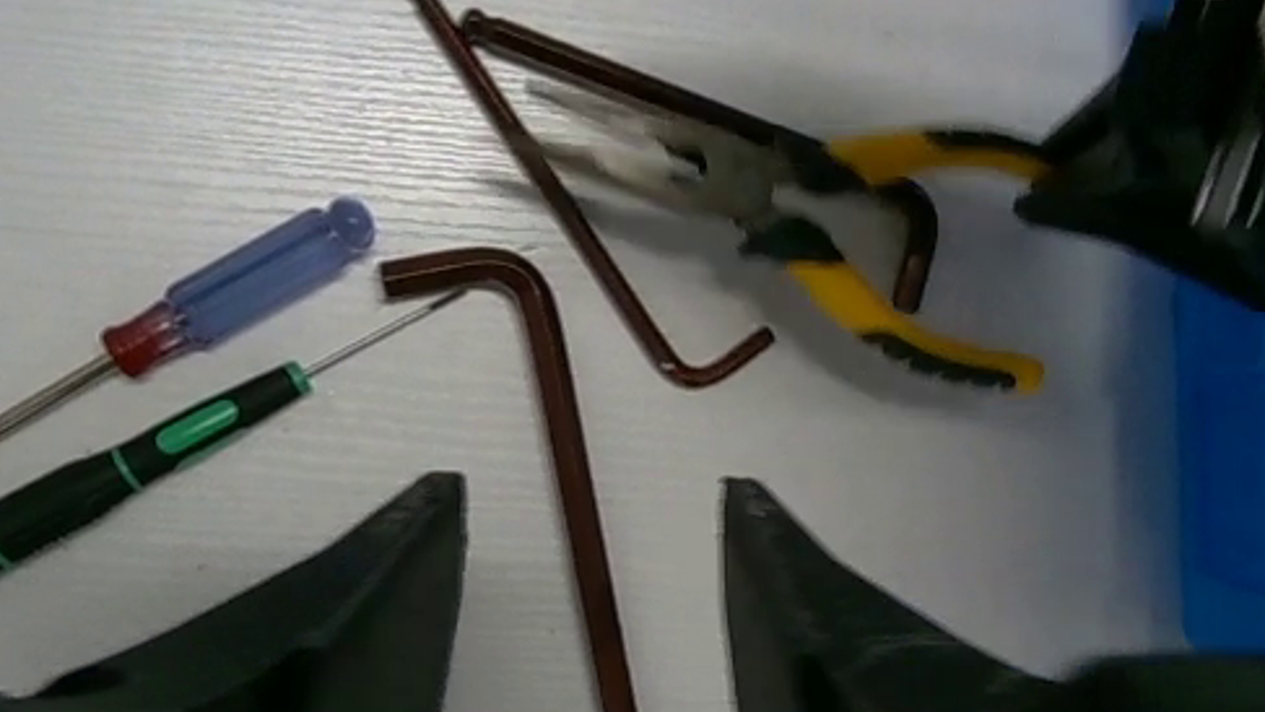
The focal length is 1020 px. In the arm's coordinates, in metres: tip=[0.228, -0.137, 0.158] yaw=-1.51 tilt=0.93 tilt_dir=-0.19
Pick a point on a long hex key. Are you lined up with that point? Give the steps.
Long hex key: at (580, 531)
Where the gripper would land if lowered vertically: (449, 444)
Offset right in the picture ≈ 0.037 m
Offset up in the picture ≈ -0.025 m
Picture right, in the arm's axes = (cos(yaw), sin(yaw)) = (cos(-1.51), sin(-1.51)) = (0.061, -0.998)
Picture up, in the arm's axes = (-sin(yaw), cos(yaw)) = (0.998, 0.061)
Move = offset right × picture right + offset up × picture up = 0.037 × (0.061, -0.998) + (-0.025) × (0.998, 0.061) = (-0.023, -0.038) m
Target = tip + move = (0.228, -0.137) + (-0.023, -0.038) = (0.205, -0.175) m
Length of the move = √((-0.023)² + (-0.038)²) = 0.044 m
Lined up (within 0.02 m)? 0.044 ≥ 0.02, so no
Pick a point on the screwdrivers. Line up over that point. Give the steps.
Screwdrivers: at (125, 453)
Where the gripper would land if lowered vertically: (449, 444)
Offset right in the picture ≈ -0.084 m
Offset up in the picture ≈ -0.001 m
Picture right, in the arm's axes = (cos(yaw), sin(yaw)) = (cos(-1.51), sin(-1.51)) = (0.061, -0.998)
Picture up, in the arm's axes = (-sin(yaw), cos(yaw)) = (0.998, 0.061)
Move = offset right × picture right + offset up × picture up = -0.084 × (0.061, -0.998) + (-0.001) × (0.998, 0.061) = (-0.006, 0.084) m
Target = tip + move = (0.228, -0.137) + (-0.006, 0.084) = (0.222, -0.053) m
Length of the move = √((-0.006)² + 0.084²) = 0.084 m
Lined up before the move (within 0.02 m)? 0.084 ≥ 0.02, so no
